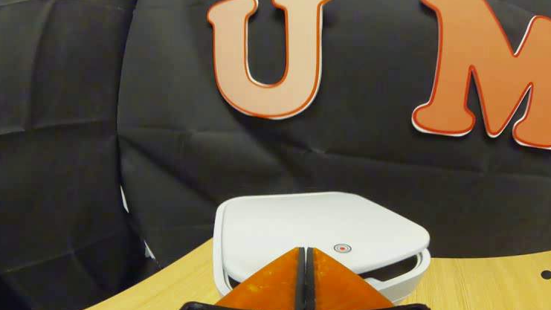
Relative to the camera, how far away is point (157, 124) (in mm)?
611

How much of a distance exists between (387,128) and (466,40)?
9.67 inches

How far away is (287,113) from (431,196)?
0.353 meters

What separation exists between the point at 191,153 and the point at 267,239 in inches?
18.09

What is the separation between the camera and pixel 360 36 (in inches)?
14.18

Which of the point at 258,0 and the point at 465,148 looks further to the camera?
the point at 258,0

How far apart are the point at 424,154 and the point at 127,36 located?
2.839 ft

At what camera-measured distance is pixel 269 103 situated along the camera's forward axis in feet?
1.599

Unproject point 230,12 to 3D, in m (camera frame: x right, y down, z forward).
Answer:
(-0.121, -0.383, 0.468)

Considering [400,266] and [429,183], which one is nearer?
[400,266]

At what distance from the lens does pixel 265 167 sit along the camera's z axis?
22.11 inches

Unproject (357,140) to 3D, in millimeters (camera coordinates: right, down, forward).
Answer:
(154, -29, 428)

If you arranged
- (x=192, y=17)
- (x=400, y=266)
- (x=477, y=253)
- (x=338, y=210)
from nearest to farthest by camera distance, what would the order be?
1. (x=400, y=266)
2. (x=338, y=210)
3. (x=477, y=253)
4. (x=192, y=17)

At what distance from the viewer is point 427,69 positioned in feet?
1.065

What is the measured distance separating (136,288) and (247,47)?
0.687m

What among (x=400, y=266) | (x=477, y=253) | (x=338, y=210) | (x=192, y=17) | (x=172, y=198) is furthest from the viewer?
(x=172, y=198)

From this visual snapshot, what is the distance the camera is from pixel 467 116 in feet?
1.027

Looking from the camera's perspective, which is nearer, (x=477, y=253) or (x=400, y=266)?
(x=400, y=266)

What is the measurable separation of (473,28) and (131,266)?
3.988ft

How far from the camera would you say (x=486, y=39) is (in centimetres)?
23.9

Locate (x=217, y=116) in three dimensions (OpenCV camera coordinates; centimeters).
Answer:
(-14.5, -10.6, 56.9)

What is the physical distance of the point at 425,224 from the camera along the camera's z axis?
41.6 centimetres

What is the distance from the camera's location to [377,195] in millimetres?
444
